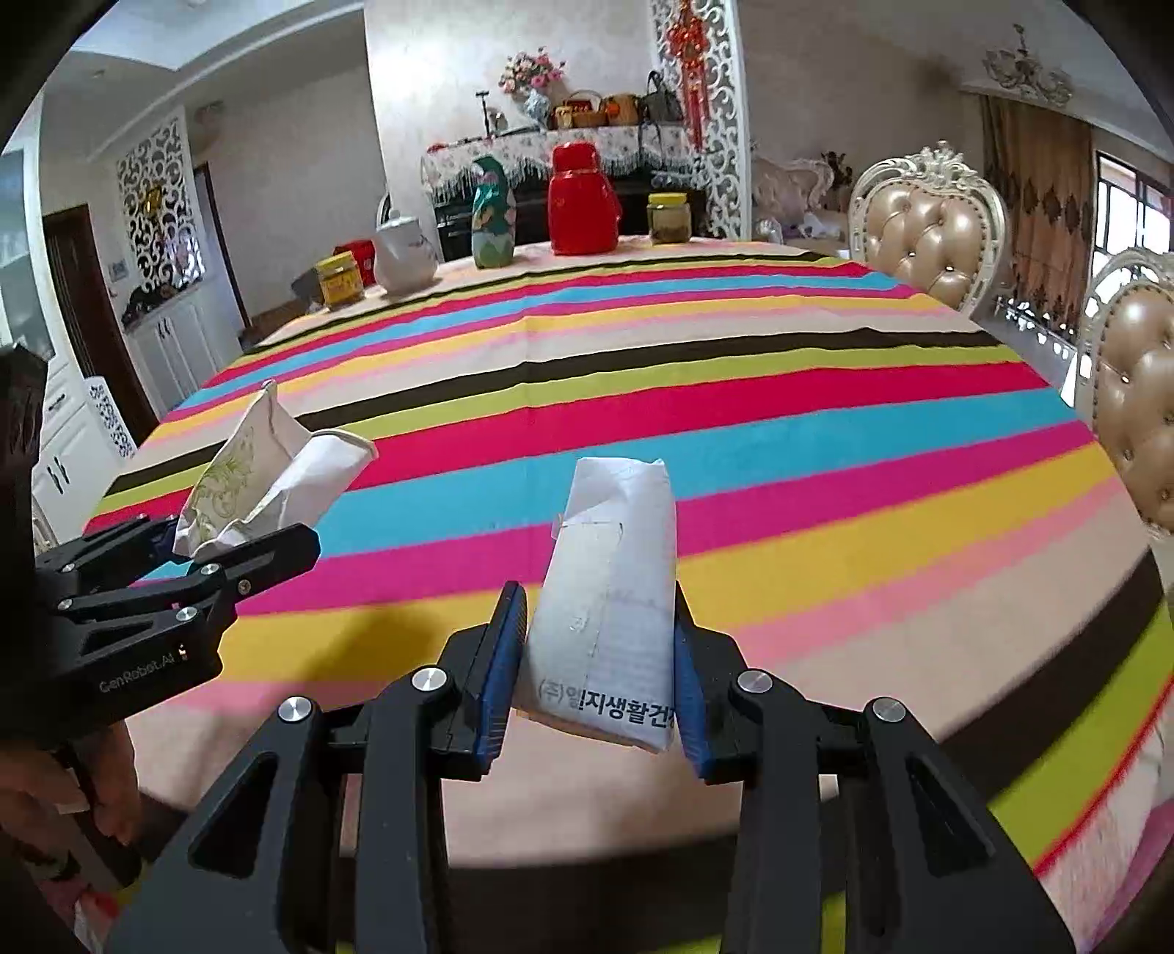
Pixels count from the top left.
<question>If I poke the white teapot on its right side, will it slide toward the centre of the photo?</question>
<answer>no</answer>
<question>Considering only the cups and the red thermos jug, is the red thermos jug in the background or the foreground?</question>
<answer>the background</answer>
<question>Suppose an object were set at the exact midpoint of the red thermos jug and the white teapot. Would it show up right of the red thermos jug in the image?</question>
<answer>no</answer>
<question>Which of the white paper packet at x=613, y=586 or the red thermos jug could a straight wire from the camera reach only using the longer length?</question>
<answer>the red thermos jug</answer>
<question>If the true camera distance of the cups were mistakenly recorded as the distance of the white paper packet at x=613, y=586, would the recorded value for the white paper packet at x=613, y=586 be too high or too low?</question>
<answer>too high</answer>
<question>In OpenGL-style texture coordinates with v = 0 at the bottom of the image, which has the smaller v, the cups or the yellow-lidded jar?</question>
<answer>the cups</answer>
